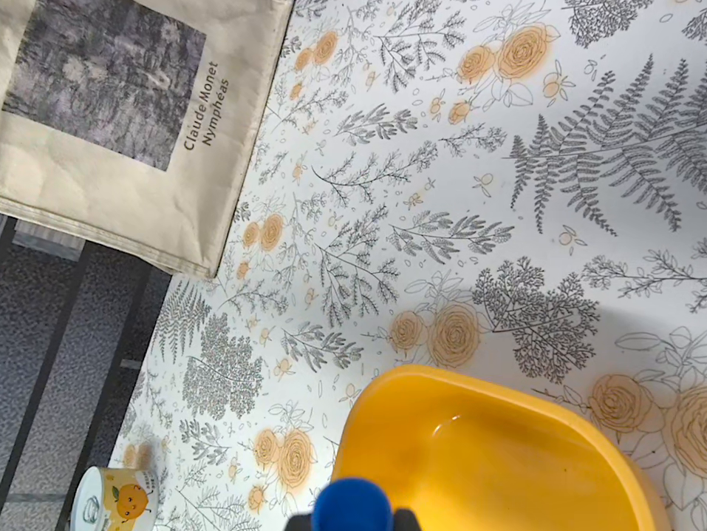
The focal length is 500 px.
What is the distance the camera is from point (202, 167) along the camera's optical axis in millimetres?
577

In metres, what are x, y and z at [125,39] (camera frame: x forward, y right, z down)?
(0.539, -0.252, -0.233)

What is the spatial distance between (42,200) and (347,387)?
0.39m

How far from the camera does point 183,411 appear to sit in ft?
1.80

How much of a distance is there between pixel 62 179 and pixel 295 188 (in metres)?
0.25

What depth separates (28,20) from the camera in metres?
0.49

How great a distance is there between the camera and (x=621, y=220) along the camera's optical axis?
0.907 feet

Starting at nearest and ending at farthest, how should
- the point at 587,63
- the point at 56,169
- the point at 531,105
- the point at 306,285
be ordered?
the point at 587,63 → the point at 531,105 → the point at 306,285 → the point at 56,169

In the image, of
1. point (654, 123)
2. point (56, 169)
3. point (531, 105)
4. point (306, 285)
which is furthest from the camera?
point (56, 169)

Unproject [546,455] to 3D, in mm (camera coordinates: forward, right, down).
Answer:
(268, 102, 94)

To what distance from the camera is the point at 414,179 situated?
1.301 feet

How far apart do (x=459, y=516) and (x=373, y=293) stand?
0.16 m

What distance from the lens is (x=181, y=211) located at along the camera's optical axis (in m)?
0.57

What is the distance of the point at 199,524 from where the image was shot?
47.4 cm

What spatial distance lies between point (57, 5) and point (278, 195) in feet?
0.95

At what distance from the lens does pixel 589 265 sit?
11.10 inches

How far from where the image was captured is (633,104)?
28.9 cm

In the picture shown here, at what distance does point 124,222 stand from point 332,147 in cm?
25.5

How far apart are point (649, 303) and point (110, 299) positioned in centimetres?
65.9

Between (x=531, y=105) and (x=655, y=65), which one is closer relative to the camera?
(x=655, y=65)

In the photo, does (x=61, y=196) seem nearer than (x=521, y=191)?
No

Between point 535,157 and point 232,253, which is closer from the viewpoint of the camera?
point 535,157

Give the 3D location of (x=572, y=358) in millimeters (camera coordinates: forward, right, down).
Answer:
(276, 120, 47)
